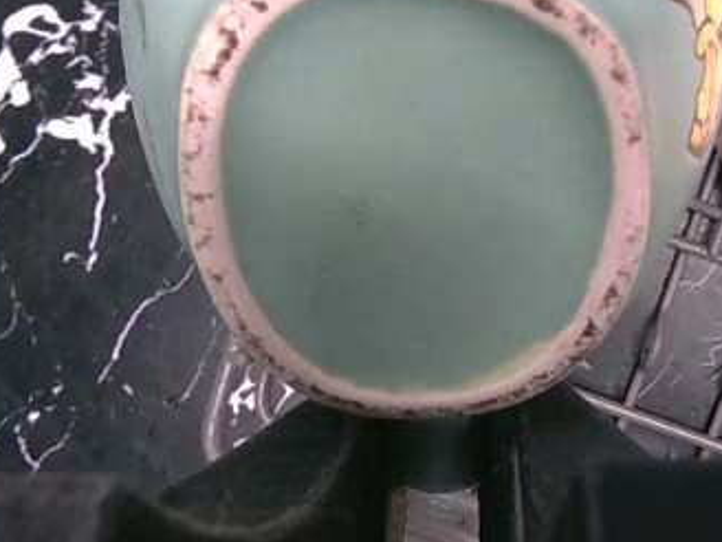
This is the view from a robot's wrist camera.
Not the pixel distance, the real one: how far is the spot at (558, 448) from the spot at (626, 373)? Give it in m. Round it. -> 0.20 meters
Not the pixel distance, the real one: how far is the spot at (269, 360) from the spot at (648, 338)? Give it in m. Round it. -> 0.21 meters
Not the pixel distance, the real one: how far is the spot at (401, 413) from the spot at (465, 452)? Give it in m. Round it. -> 0.02 meters
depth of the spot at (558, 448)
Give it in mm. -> 84 millimeters
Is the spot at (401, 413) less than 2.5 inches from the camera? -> no
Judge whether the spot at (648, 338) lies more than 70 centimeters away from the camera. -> no
